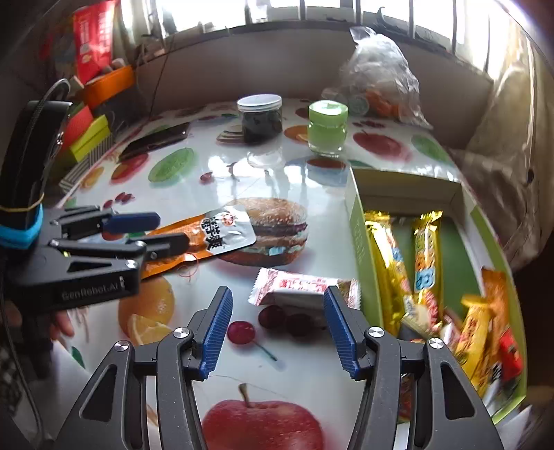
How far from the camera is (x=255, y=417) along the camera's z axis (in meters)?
0.100

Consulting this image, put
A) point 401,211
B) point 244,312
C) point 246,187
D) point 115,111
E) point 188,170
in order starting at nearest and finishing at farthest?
point 244,312 < point 401,211 < point 246,187 < point 188,170 < point 115,111

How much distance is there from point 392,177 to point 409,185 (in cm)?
2.5

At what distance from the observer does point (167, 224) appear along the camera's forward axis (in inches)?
8.23

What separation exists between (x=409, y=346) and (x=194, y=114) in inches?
22.64

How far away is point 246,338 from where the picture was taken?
0.136 meters

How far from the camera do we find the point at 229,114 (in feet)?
1.325

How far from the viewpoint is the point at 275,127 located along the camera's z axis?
0.305m

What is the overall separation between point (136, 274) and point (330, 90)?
0.469m

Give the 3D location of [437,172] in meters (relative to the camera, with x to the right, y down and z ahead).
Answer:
(0.241, -0.095, 0.240)

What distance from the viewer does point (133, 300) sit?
0.510ft

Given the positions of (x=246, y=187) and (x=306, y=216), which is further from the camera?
(x=246, y=187)

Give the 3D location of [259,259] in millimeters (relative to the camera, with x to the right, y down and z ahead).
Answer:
(-13, 20, 175)

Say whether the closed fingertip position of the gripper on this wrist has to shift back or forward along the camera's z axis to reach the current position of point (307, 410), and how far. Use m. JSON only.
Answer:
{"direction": "back", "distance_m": 0.027}

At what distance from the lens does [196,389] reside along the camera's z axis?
113mm

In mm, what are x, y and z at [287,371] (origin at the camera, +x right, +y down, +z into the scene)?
(8, 90, 120)

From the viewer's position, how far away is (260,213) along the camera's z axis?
208 millimetres

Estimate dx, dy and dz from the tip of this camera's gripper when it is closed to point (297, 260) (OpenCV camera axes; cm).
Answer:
(1.6, -1.7, 4.3)

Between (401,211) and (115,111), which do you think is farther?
(115,111)

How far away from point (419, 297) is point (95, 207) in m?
0.282

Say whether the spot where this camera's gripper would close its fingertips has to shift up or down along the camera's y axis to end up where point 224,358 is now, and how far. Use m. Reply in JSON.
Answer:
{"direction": "down", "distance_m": 0.049}

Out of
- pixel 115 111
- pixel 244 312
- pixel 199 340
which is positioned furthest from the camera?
pixel 115 111

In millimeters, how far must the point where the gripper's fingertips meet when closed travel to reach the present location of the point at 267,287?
13

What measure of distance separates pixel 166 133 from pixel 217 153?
0.180 meters

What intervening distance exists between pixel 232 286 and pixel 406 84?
0.427 meters

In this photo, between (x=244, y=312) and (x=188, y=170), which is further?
(x=188, y=170)

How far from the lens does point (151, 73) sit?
424 millimetres
